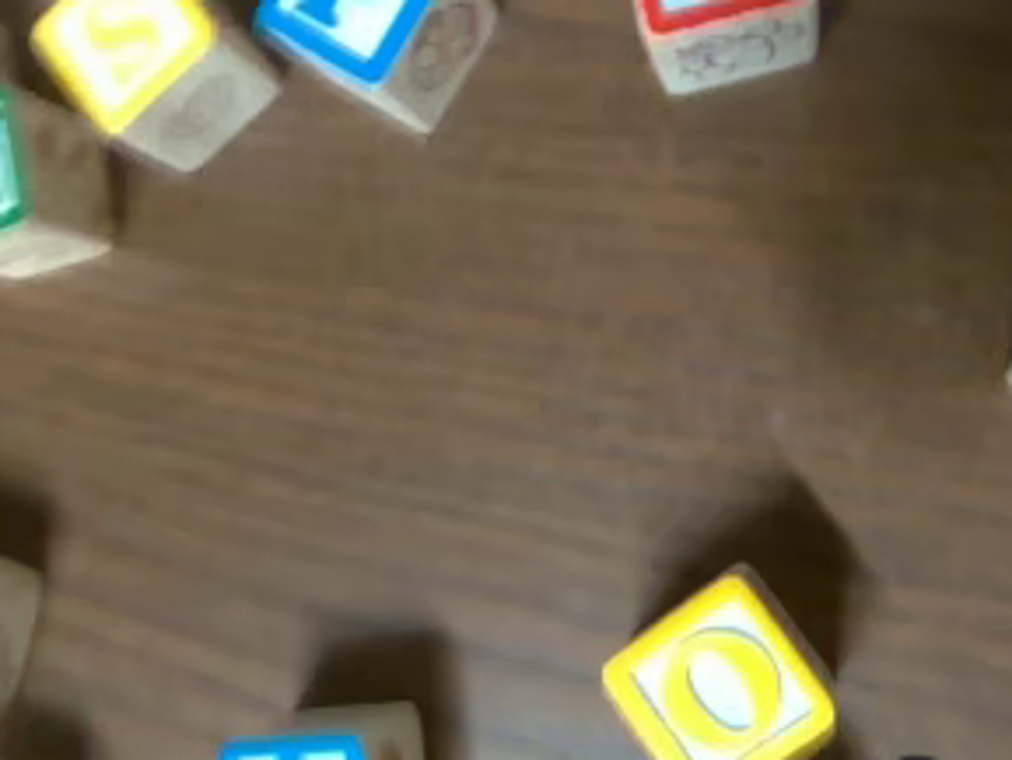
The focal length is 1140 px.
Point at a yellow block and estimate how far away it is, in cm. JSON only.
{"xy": [723, 698], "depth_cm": 19.0}
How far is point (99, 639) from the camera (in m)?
0.25
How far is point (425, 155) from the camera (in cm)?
23.6
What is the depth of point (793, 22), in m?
0.20
